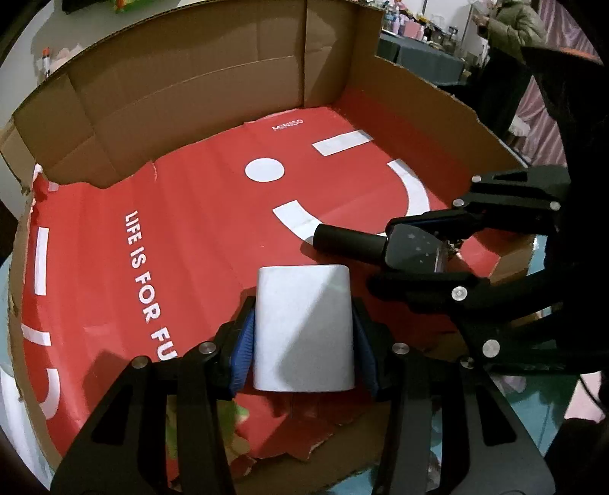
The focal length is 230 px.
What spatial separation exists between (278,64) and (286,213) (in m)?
0.155

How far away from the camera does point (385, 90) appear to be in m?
0.202

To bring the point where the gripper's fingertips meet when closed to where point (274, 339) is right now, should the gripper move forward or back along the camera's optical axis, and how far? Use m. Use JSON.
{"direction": "back", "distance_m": 0.039}

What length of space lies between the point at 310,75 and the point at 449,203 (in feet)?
0.624

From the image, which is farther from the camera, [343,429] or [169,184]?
[169,184]

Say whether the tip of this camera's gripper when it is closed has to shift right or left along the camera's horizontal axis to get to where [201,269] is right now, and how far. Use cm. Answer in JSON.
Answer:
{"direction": "left", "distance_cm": 6.3}

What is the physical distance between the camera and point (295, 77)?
0.657 feet

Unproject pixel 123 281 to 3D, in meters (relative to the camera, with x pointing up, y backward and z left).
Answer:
(-0.027, -0.126, 0.124)

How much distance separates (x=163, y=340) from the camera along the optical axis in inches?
4.40

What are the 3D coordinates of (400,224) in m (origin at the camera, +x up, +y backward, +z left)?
(0.010, -0.125, -0.056)

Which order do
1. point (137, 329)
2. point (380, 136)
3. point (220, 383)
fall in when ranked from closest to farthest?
point (220, 383)
point (137, 329)
point (380, 136)

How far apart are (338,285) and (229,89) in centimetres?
19.7

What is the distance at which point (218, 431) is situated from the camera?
0.045 m

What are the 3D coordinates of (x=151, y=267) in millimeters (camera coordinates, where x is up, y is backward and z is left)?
(-16, -135, 102)

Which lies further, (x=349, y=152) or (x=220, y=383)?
(x=349, y=152)

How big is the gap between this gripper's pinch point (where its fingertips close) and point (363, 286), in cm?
3.8

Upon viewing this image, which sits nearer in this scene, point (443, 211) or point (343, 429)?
point (343, 429)

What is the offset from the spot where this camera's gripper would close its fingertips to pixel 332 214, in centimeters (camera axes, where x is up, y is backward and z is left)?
(5.5, -3.3, -2.2)

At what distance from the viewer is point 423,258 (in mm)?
106

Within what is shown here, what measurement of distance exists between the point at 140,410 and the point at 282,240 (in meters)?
0.124

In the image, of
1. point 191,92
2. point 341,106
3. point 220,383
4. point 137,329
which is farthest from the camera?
point 341,106

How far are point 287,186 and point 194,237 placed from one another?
3.10 inches

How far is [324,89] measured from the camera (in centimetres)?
22.7

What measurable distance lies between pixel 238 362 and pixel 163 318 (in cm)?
7.4

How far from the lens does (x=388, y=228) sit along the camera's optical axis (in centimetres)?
13.4

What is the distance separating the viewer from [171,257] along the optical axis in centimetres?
14.0

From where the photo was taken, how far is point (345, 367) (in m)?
0.086
